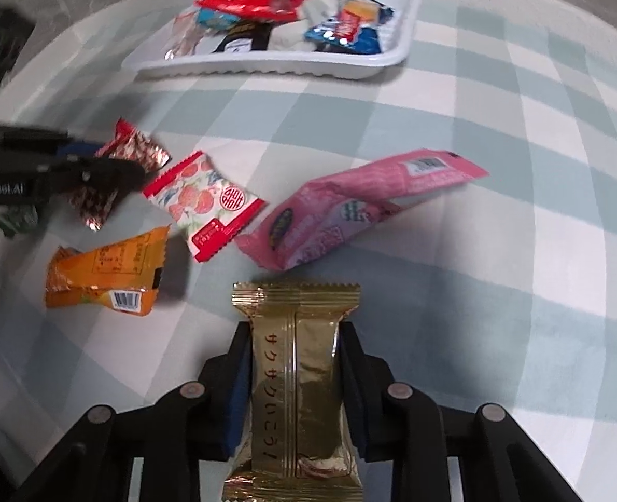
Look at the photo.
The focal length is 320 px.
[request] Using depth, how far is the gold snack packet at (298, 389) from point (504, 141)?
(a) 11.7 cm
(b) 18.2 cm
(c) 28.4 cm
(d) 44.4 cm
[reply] (b)
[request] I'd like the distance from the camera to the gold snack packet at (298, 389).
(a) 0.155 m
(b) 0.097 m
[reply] (b)
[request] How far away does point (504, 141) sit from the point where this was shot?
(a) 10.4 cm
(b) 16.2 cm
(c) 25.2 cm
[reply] (b)
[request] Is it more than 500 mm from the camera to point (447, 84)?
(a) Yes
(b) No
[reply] (b)
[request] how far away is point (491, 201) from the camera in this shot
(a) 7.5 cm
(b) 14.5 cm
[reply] (b)
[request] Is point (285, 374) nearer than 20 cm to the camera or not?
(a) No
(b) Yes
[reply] (b)
